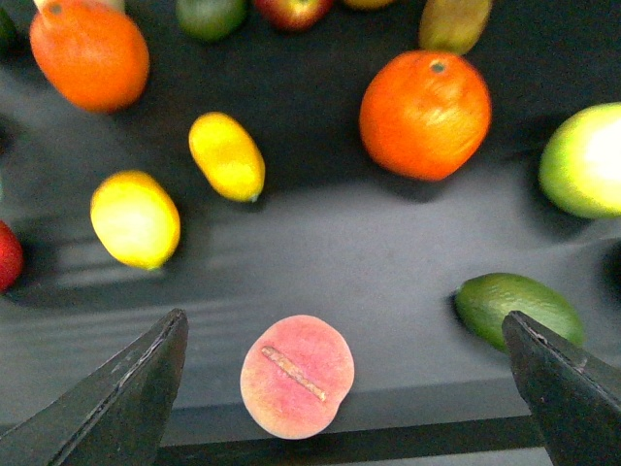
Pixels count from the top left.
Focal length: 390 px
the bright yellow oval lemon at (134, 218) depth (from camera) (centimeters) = 28
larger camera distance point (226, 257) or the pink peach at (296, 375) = point (226, 257)
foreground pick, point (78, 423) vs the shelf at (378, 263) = point (78, 423)
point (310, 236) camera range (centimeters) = 31
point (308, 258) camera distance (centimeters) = 31
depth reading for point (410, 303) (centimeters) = 29
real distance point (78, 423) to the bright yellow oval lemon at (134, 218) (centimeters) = 24
